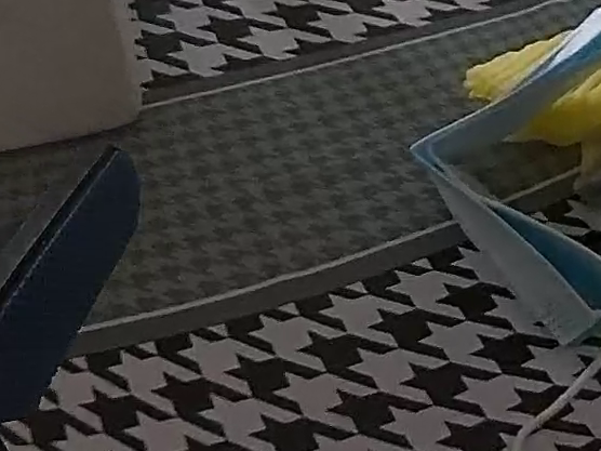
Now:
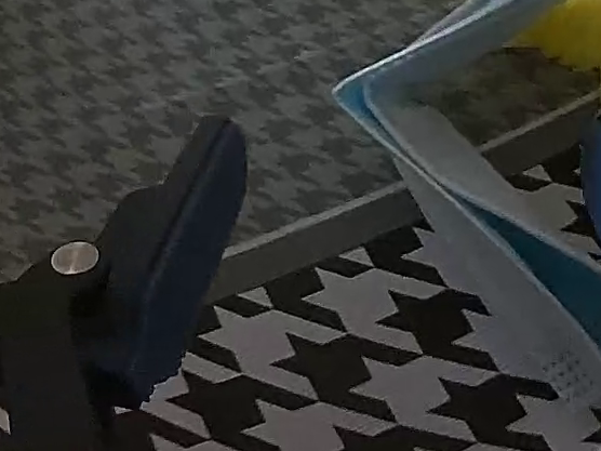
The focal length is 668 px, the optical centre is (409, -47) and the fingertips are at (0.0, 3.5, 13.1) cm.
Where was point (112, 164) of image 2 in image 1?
[257, 211]
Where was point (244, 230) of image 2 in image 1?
[345, 250]
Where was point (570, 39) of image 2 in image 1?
[557, 127]
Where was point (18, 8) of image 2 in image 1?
[175, 116]
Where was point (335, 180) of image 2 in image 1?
[406, 220]
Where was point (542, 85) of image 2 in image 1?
[540, 165]
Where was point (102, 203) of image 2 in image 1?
[247, 234]
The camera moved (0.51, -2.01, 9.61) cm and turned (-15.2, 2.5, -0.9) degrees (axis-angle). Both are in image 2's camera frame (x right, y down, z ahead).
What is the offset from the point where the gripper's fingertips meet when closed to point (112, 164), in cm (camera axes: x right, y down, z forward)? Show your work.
Match in image 1: (257, 211)
Lens distortion: large, but it mostly cancels out here
Without the rotation = (257, 211) rotated by (15.2, -2.5, 0.9) degrees = (234, 21)
Shift in y = 21 − 164 = -143 px
Pixels from centre = 21 − (-47) = 68 px
Depth = (focal length × move down − pixels from centre × move ahead) / shift = (668 × (-2.01) − 68 × 9.61) / (-143) = (-1342.68 − 653.48) / (-143) = -1996.16 / (-143) = 14.0 cm
Right of the camera ≈ -6.9 cm
Down from the camera ≈ 4.9 cm
Offset = (right, down, depth) − fingertips = (-6.9, 4.9, 14.0) − (0.0, 3.5, 13.1) = (-6.9, 1.4, 0.9) cm
Would the fingertips close on that exact spot? no
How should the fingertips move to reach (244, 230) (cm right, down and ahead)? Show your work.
Match in image 1: (345, 250)
Lens distortion: large, but it mostly cancels out here
Without the rotation = (345, 250) rotated by (15.2, -2.5, 0.9) degrees = (318, 56)
Shift in y = 56 − 230 = -174 px
Pixels from centre = 56 − (-47) = 103 px
Depth = (focal length × move down − pixels from centre × move ahead) / shift = (668 × (-2.01) − 103 × 9.61) / (-174) = (-1342.68 − 989.83) / (-174) = -2332.51 / (-174) = 13.4 cm
Right of the camera ≈ -3.6 cm
Down from the camera ≈ 6.1 cm
Offset = (right, down, depth) − fingertips = (-3.6, 6.1, 13.4) − (0.0, 3.5, 13.1) = (-3.6, 2.6, 0.3) cm
Would the fingertips close on that exact spot? no
